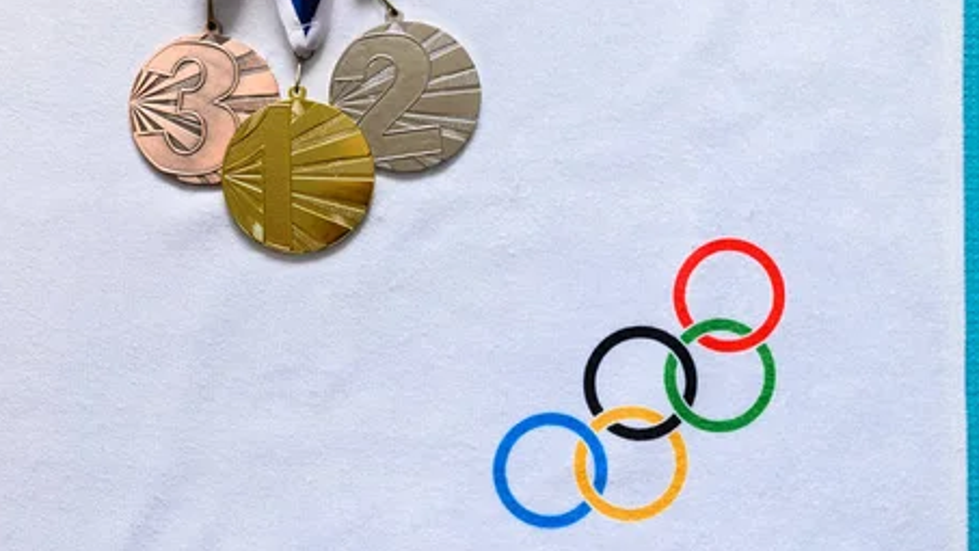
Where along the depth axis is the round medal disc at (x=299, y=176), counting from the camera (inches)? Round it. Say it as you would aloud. Twenty-one inches
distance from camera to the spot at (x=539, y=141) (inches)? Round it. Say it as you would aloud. Twenty-one inches
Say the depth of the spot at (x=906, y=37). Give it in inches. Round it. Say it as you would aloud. Twenty-one inches
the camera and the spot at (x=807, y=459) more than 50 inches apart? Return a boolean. False
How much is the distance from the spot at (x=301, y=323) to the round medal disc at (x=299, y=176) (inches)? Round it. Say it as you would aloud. Two inches
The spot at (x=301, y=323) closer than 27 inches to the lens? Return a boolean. True
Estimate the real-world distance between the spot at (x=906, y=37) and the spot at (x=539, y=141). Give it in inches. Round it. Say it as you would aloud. Five inches
